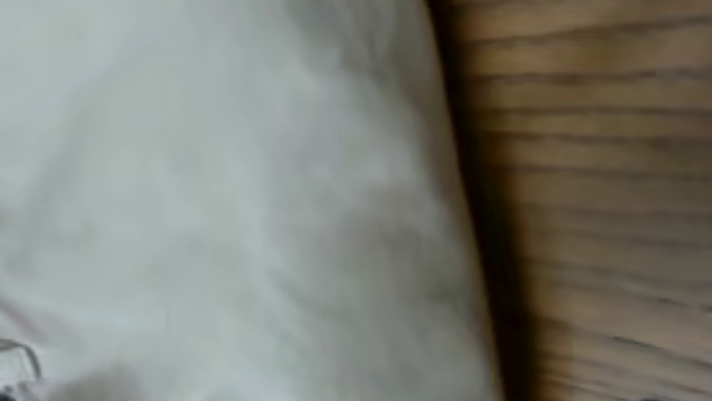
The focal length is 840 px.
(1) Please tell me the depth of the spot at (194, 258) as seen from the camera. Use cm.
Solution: 21.9cm
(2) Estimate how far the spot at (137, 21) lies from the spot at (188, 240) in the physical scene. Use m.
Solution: 0.058m
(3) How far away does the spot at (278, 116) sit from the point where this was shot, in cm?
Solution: 19.6cm
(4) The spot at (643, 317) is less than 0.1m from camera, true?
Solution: no
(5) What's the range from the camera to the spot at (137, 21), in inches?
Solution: 8.0in
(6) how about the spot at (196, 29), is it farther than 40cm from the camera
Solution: no
